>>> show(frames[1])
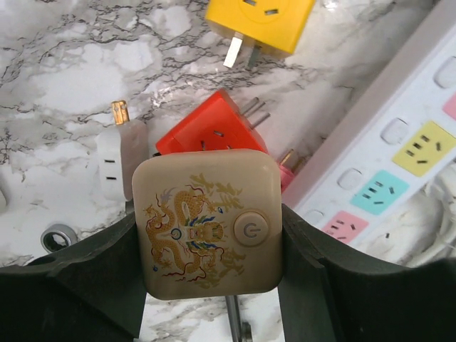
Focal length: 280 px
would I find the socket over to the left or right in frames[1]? right
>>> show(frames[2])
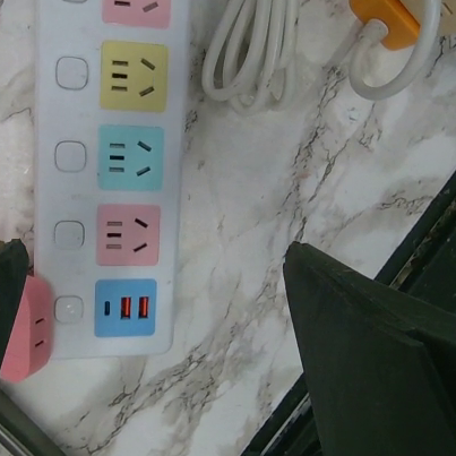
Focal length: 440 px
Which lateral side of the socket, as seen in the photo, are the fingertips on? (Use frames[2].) right
